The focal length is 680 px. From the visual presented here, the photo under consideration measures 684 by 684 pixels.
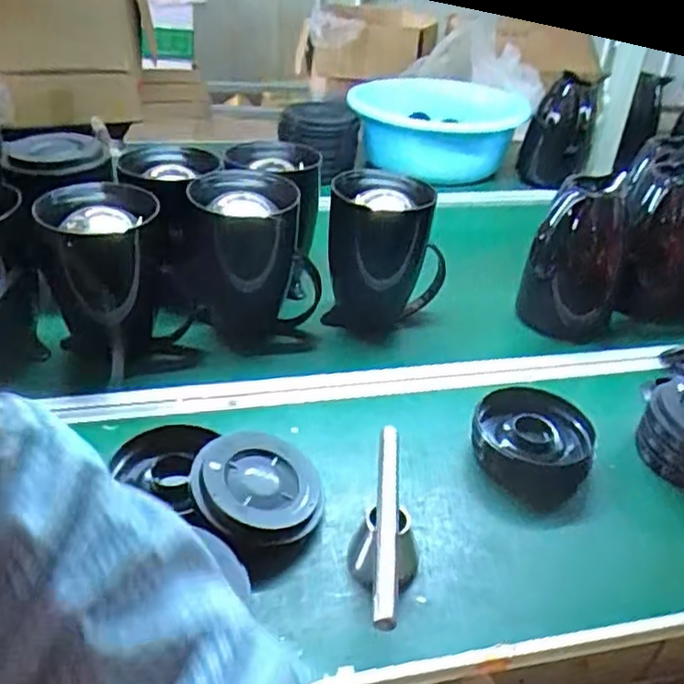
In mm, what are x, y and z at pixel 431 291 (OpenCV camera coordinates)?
(128, -72, 975)

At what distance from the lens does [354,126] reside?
1390 mm

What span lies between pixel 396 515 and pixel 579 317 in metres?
0.525

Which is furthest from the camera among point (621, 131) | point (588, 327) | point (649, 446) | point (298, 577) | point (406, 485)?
point (621, 131)

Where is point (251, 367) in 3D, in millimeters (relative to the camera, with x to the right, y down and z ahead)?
(-115, 32, 868)

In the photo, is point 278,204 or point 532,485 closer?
point 532,485

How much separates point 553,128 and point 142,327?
97.2 cm

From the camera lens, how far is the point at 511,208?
4.297 feet

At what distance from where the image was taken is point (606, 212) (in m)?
0.910

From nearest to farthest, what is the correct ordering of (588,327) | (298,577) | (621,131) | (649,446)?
1. (298,577)
2. (649,446)
3. (588,327)
4. (621,131)

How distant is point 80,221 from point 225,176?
186 mm

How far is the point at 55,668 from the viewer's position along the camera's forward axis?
25.0 centimetres

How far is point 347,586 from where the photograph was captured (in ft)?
1.930

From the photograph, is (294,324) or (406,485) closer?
(406,485)

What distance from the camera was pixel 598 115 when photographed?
136.0 centimetres

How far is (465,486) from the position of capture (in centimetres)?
69.5

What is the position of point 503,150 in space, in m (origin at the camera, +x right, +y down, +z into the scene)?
(0.353, -0.419, 1.493)

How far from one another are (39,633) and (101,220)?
1.868 ft

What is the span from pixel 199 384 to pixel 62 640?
526 millimetres

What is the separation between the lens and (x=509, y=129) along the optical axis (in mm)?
1454

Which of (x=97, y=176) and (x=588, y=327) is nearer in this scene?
(x=97, y=176)

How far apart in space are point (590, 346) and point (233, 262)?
1.620 ft

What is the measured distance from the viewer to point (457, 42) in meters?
2.505
